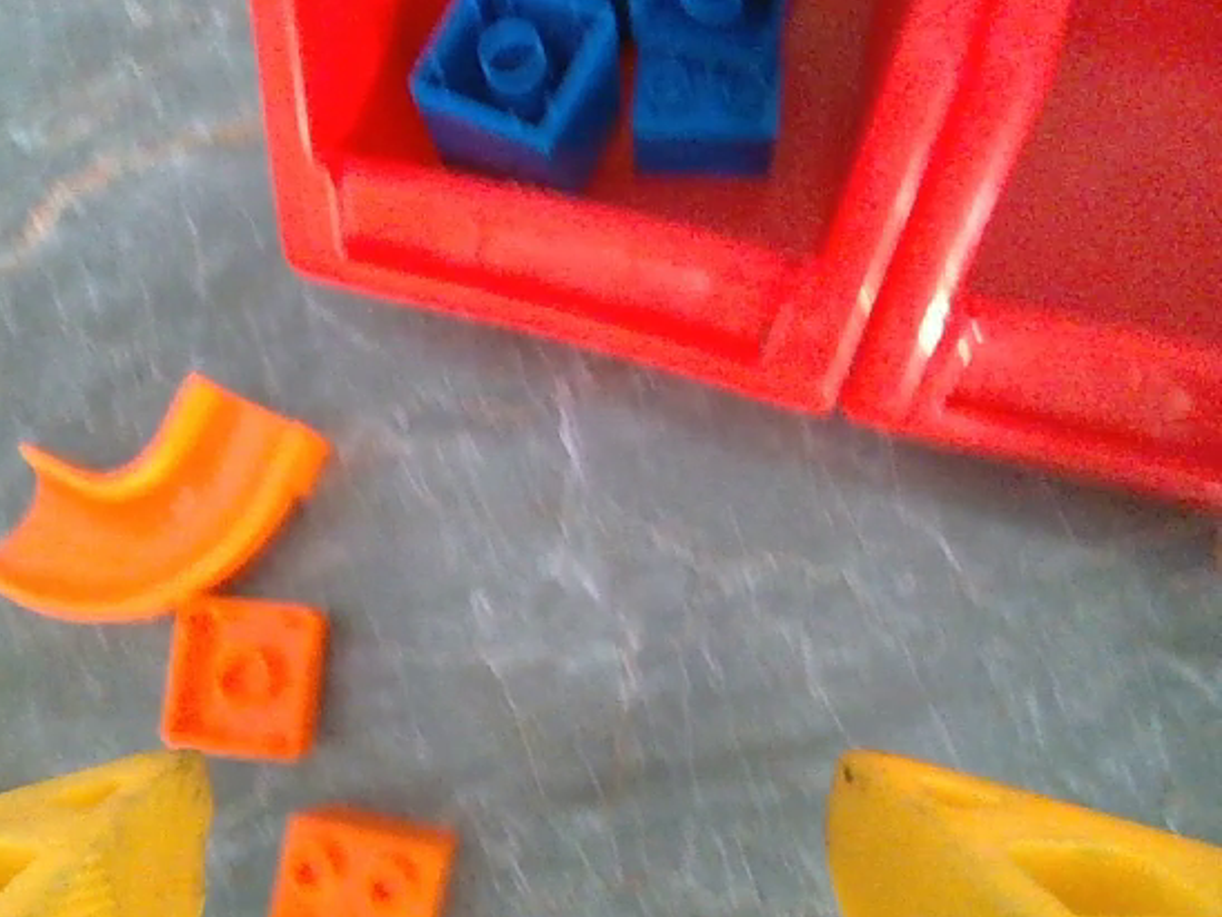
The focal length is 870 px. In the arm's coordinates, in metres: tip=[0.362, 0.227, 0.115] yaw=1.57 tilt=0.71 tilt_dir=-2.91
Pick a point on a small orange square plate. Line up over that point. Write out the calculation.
Small orange square plate: pixel (246, 677)
Where the gripper would land: (611, 732)
Offset right in the picture: about -0.080 m
Offset up in the picture: about 0.012 m
Picture right, in the arm's axes = (cos(yaw), sin(yaw)) = (cos(1.57), sin(1.57)) = (0.001, 1.000)
Picture up, in the arm's axes = (-sin(yaw), cos(yaw)) = (-1.000, 0.001)
Move = offset right * picture right + offset up * picture up = -0.080 * (0.001, 1.000) + 0.012 * (-1.000, 0.001) = (-0.012, -0.080) m
Goal = tip + move = (0.362, 0.227) + (-0.012, -0.080) = (0.350, 0.147) m
Length of the move = sqrt((-0.012)^2 + (-0.080)^2) = 0.081 m
Lined up before the move (within 0.02 m)? 0.081 >= 0.02, so no
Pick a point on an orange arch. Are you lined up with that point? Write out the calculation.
Orange arch: pixel (152, 507)
Where the gripper would land: (611, 732)
Offset right in the picture: about -0.104 m
Offset up in the picture: about 0.050 m
Picture right, in the arm's axes = (cos(yaw), sin(yaw)) = (cos(1.57), sin(1.57)) = (0.001, 1.000)
Picture up, in the arm's axes = (-sin(yaw), cos(yaw)) = (-1.000, 0.001)
Move = offset right * picture right + offset up * picture up = -0.104 * (0.001, 1.000) + 0.050 * (-1.000, 0.001) = (-0.050, -0.104) m
Goal = tip + move = (0.362, 0.227) + (-0.050, -0.104) = (0.312, 0.123) m
Length of the move = sqrt((-0.050)^2 + (-0.104)^2) = 0.115 m
Lined up (within 0.02 m)? 0.115 >= 0.02, so no
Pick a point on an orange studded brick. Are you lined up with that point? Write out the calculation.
Orange studded brick: pixel (353, 913)
Where the gripper would land: (611, 732)
Offset right in the picture: about -0.050 m
Offset up in the picture: about -0.034 m
Picture right, in the arm's axes = (cos(yaw), sin(yaw)) = (cos(1.57), sin(1.57)) = (0.001, 1.000)
Picture up, in the arm's axes = (-sin(yaw), cos(yaw)) = (-1.000, 0.001)
Move = offset right * picture right + offset up * picture up = -0.050 * (0.001, 1.000) + (-0.034) * (-1.000, 0.001) = (0.034, -0.050) m
Goal = tip + move = (0.362, 0.227) + (0.034, -0.050) = (0.396, 0.177) m
Length of the move = sqrt(0.034^2 + (-0.050)^2) = 0.060 m
Lined up (within 0.02 m)? 0.060 >= 0.02, so no
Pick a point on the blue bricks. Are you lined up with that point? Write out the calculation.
Blue bricks: pixel (527, 61)
Where the gripper would land: (611, 732)
Offset right in the picture: about -0.009 m
Offset up in the picture: about 0.135 m
Picture right, in the arm's axes = (cos(yaw), sin(yaw)) = (cos(1.57), sin(1.57)) = (0.001, 1.000)
Picture up, in the arm's axes = (-sin(yaw), cos(yaw)) = (-1.000, 0.001)
Move = offset right * picture right + offset up * picture up = -0.009 * (0.001, 1.000) + 0.135 * (-1.000, 0.001) = (-0.135, -0.009) m
Goal = tip + move = (0.362, 0.227) + (-0.135, -0.009) = (0.227, 0.218) m
Length of the move = sqrt((-0.135)^2 + (-0.009)^2) = 0.135 m
Lined up (within 0.02 m)? 0.135 >= 0.02, so no
